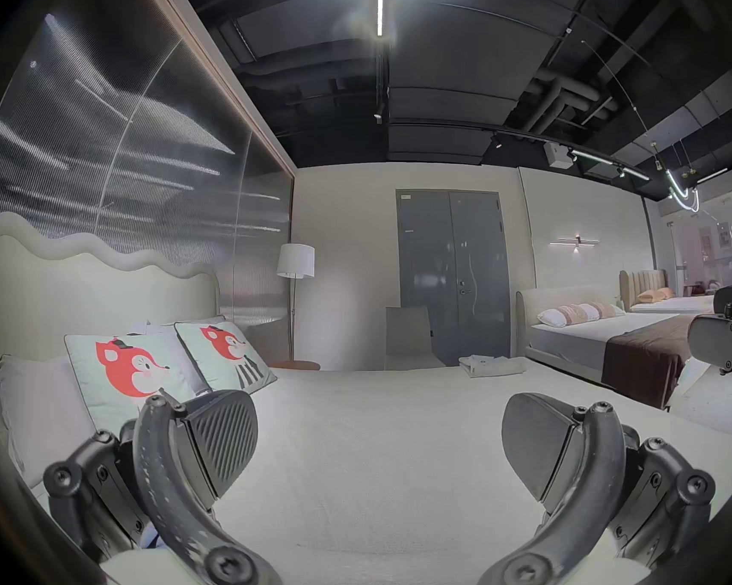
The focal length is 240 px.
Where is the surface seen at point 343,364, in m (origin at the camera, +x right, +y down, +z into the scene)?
(-0.274, 0.875, 2.857)

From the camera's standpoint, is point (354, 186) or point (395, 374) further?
point (354, 186)

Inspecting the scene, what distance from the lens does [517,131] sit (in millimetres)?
2042

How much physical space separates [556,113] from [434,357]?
374.1 centimetres

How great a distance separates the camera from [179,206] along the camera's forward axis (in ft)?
3.717

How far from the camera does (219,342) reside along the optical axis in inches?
37.38

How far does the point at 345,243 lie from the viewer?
2958 mm

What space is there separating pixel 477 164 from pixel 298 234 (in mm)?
2668

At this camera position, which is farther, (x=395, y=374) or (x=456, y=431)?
(x=395, y=374)

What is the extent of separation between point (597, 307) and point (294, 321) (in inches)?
154.63

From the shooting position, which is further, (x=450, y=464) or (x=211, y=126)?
(x=211, y=126)

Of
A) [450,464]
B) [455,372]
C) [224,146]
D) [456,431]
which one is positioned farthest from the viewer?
[224,146]

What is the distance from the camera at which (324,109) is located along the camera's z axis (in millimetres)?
2937

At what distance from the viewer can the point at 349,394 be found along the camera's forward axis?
100.2 centimetres

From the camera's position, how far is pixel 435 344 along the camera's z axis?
9.400ft

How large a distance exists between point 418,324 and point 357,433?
1455 millimetres

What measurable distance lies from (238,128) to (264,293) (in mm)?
1593

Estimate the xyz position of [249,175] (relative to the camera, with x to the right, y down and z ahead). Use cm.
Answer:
(-111.0, -107.7, 195.3)

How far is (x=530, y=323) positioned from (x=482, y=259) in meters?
1.023

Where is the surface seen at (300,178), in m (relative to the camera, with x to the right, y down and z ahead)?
(-0.929, -1.555, 3.043)

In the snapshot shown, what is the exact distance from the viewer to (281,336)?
2629mm

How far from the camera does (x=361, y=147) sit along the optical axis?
3003 mm

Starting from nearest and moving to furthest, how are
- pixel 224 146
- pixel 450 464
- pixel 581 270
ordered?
pixel 450 464 → pixel 224 146 → pixel 581 270
